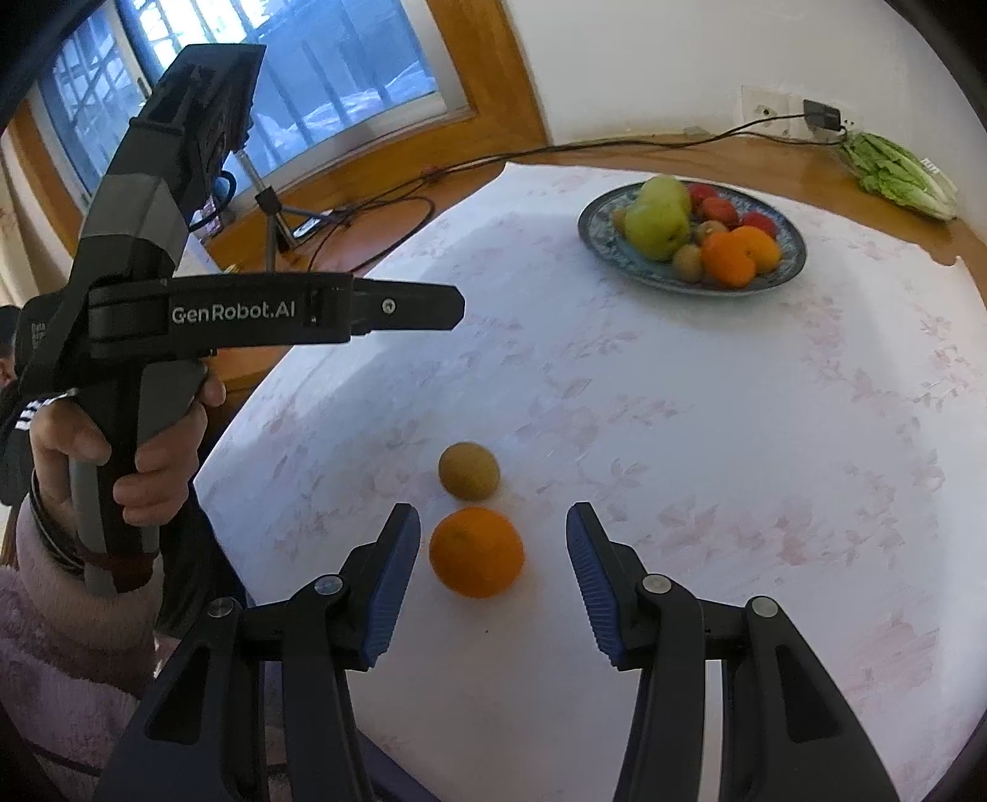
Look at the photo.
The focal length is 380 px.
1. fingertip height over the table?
The tips are 0.032 m up.
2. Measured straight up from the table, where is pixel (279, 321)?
Its height is 0.117 m.
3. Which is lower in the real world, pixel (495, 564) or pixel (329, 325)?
It's pixel (495, 564).
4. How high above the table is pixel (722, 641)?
Its height is 0.063 m.
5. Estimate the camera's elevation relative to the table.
It's 0.153 m up.
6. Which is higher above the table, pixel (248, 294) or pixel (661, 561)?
It's pixel (248, 294).
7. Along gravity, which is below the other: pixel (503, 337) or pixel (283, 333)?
It's pixel (503, 337).
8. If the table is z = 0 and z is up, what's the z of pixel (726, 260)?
It's 0.034 m up.
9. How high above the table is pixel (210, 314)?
Its height is 0.130 m.
